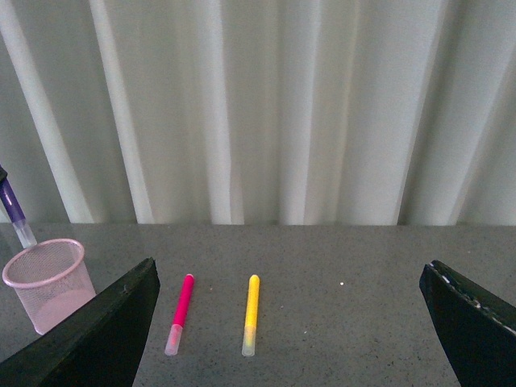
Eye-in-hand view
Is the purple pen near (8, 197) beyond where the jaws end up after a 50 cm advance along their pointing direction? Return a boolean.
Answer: False
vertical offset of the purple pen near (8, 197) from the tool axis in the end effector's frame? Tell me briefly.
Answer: It's 12.2 cm down in the gripper's frame.
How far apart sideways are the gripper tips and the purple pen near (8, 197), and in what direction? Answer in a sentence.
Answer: The lateral shift required before the jaws line up with the purple pen near (8, 197) is 31.0 cm left.
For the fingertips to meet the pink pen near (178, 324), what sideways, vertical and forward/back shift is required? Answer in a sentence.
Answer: The displacement from the fingertips to the pink pen near (178, 324) in the end-effector frame is 11.4 cm left, 28.9 cm down and 20.7 cm forward.
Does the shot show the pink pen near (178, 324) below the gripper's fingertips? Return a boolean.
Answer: True.
